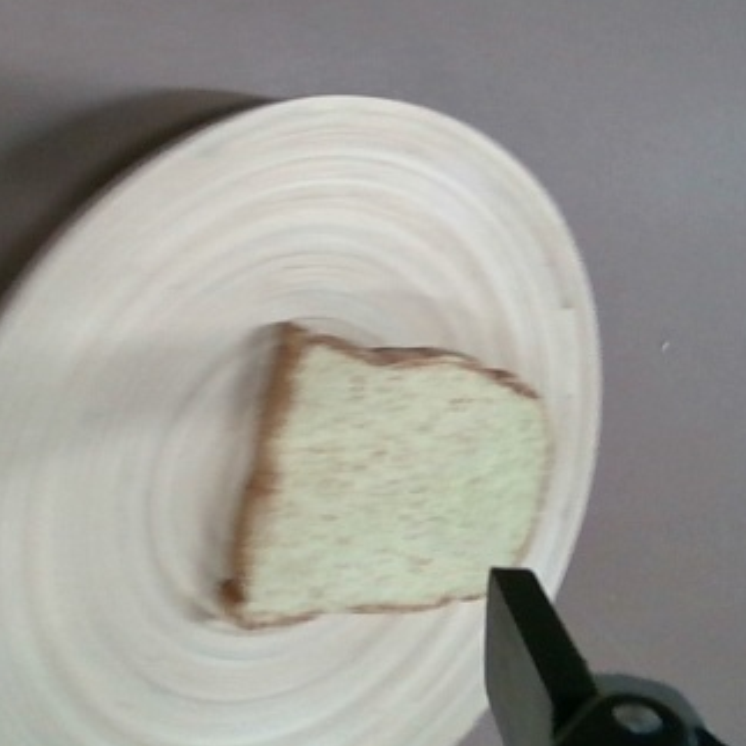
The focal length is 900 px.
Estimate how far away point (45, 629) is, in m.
0.302
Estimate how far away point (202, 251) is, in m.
0.308
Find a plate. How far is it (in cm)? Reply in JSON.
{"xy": [110, 480], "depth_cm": 31.3}
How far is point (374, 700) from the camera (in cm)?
39.8
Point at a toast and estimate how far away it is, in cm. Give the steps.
Location: (392, 480)
Endpoints: (370, 612), (415, 349)
Apparent size = √((415 - 370)² + (612 - 349)²) = 267 px
Actual size ≈ 11.1 cm
Distance from the camera = focal length × actual size / apparent size = 900 × 11.1 / 267 = 37.4 cm
